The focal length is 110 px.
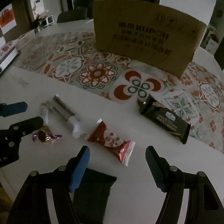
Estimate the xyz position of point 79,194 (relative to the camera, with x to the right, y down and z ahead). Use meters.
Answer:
(-0.044, 0.103, 0.101)

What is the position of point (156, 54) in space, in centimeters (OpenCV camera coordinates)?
(9.2, -12.4, 18.6)

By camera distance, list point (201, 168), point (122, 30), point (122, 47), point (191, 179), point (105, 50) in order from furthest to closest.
point (105, 50)
point (122, 47)
point (122, 30)
point (201, 168)
point (191, 179)

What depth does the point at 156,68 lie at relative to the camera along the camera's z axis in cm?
21.8

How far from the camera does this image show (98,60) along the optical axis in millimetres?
235

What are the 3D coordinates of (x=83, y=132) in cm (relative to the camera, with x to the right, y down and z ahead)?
(-4.0, 2.9, 14.0)

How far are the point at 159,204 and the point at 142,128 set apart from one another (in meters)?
0.122

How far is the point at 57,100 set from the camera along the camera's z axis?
0.165 metres

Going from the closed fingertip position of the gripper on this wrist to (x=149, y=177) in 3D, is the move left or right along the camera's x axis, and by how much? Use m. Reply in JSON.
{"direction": "right", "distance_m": 0.043}

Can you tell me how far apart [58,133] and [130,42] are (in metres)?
0.226

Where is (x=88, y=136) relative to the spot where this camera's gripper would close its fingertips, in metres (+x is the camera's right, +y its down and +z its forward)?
(-0.039, -0.013, 0.010)

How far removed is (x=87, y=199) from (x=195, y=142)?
0.619 feet

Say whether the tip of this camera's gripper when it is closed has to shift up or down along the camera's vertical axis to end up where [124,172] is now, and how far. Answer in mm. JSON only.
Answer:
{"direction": "down", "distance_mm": 35}

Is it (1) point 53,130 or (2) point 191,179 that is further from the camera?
(1) point 53,130

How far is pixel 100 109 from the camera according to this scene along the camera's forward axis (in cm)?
16.9

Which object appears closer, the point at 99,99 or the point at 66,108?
the point at 66,108

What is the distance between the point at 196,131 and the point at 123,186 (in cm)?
15.2

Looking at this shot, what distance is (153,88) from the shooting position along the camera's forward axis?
0.616ft

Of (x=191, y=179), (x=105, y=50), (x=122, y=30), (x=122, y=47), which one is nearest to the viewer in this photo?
(x=191, y=179)

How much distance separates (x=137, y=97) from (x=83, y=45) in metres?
0.259

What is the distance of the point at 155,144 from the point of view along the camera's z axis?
0.455 feet

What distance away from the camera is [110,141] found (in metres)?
0.126

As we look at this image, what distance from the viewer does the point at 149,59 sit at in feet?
0.681

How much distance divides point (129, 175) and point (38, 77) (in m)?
0.302

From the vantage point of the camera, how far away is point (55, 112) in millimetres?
168

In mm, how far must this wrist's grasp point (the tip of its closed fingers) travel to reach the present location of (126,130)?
33

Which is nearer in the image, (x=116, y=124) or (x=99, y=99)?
(x=116, y=124)
